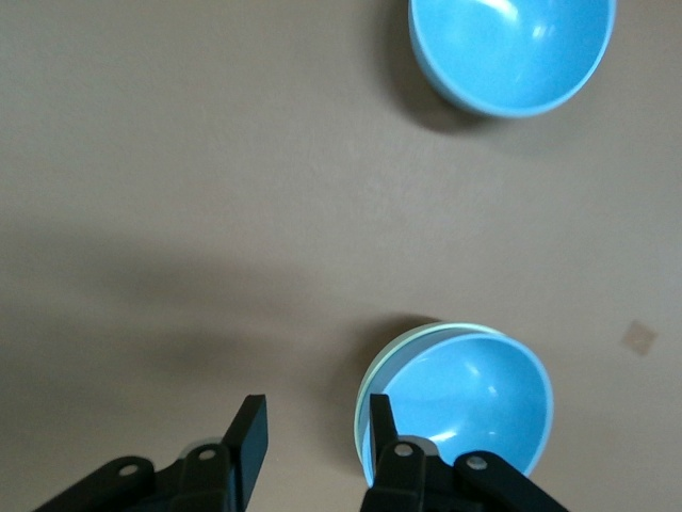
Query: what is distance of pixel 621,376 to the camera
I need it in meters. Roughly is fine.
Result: Around 0.36 m
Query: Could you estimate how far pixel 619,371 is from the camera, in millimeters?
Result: Around 356 mm
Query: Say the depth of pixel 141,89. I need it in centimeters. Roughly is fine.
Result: Around 28 cm
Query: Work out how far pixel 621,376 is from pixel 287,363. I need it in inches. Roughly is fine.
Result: Around 11 in
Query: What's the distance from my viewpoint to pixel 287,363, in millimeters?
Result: Around 314 mm
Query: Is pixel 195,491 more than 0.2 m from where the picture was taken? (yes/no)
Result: No
